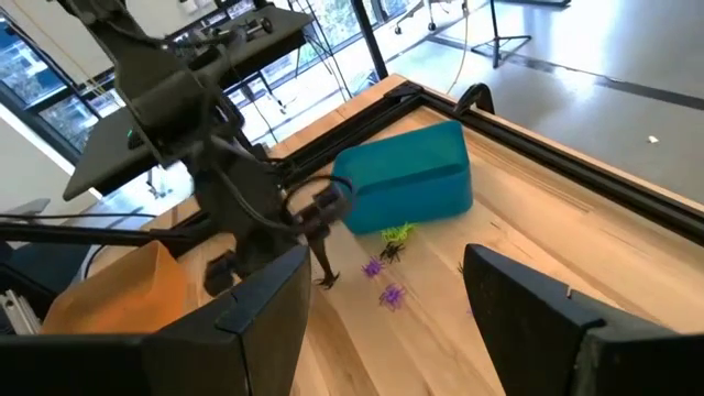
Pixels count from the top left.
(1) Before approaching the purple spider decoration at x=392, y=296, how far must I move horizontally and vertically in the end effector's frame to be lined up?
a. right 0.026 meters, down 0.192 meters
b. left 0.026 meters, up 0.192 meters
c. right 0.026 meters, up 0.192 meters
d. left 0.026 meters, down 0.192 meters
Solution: a. right 0.026 meters, down 0.192 meters
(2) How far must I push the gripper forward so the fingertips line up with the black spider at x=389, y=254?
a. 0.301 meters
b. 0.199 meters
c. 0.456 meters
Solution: a. 0.301 meters
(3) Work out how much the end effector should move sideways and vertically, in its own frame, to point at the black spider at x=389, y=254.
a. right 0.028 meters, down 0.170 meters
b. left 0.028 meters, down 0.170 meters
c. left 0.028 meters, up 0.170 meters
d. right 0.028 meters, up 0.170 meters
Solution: a. right 0.028 meters, down 0.170 meters
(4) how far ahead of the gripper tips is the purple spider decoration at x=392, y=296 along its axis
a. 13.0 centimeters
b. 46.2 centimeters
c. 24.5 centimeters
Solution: c. 24.5 centimeters
